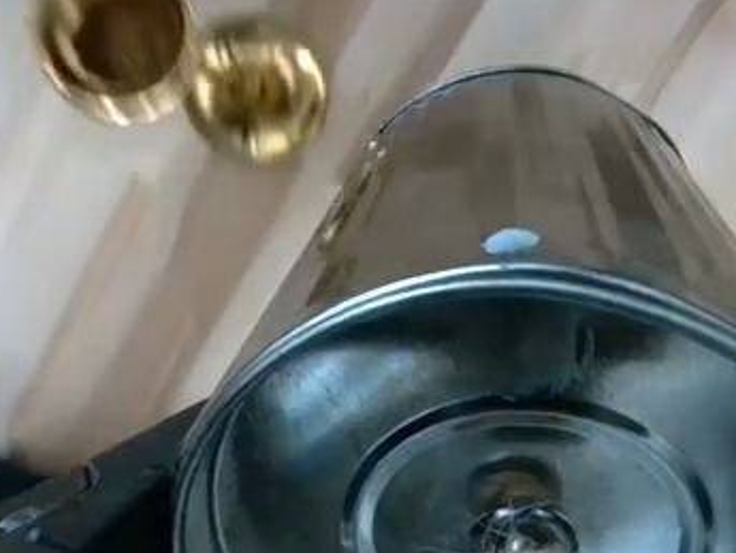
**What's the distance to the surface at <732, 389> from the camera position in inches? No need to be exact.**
3 inches

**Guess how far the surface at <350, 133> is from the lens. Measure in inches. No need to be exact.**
14 inches

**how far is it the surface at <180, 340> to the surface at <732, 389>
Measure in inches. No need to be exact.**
13 inches

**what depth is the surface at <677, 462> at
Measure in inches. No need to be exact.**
3 inches

